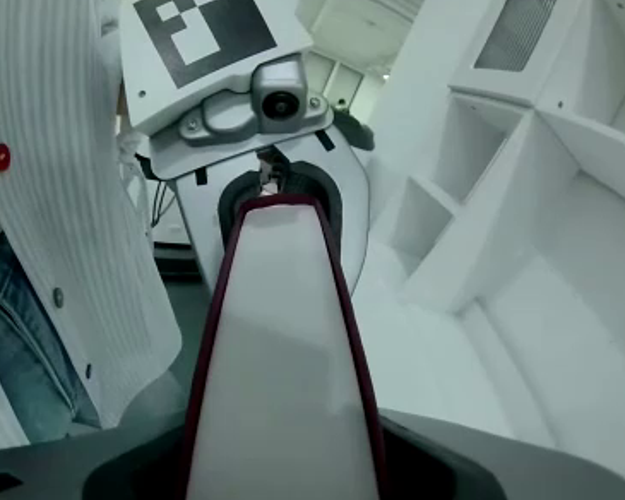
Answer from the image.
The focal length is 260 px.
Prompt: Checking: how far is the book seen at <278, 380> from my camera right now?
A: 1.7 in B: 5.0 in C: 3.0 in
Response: C

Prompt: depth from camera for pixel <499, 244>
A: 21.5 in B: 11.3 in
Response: A

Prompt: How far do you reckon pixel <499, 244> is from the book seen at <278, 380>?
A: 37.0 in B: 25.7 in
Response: B

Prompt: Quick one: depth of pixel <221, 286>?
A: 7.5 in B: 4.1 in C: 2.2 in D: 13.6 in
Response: B

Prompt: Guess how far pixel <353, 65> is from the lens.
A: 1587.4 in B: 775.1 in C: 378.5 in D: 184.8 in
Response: D

